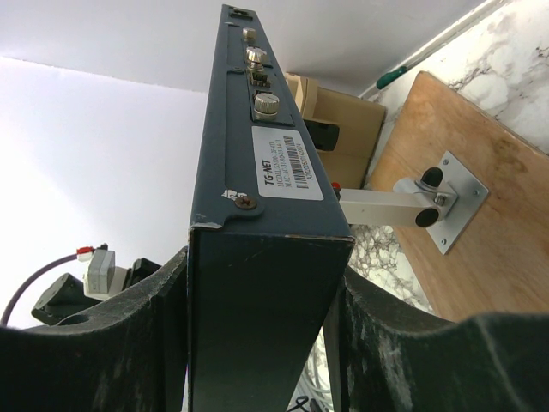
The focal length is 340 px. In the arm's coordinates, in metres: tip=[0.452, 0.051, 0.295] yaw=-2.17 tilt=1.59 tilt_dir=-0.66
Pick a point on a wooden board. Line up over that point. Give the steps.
Wooden board: pixel (494, 269)
Spot straight below the gripper: right of the picture
Gap right in the picture: about -0.110 m
Gap up in the picture: about 0.104 m
Picture right, in the arm's axes = (cos(yaw), sin(yaw)) = (cos(-2.17), sin(-2.17)) = (-0.564, -0.826)
Picture up, in the arm's axes = (-sin(yaw), cos(yaw)) = (0.826, -0.564)
Move = gap right * picture right + gap up * picture up = -0.110 * (-0.564, -0.826) + 0.104 * (0.826, -0.564) = (0.148, 0.032) m
Target = tip + move = (0.452, 0.051) + (0.148, 0.032) = (0.600, 0.083) m
Length of the move = sqrt(0.148^2 + 0.032^2) = 0.151 m
Lined up before moving (within 0.02 m)? 0.151 >= 0.02, so no
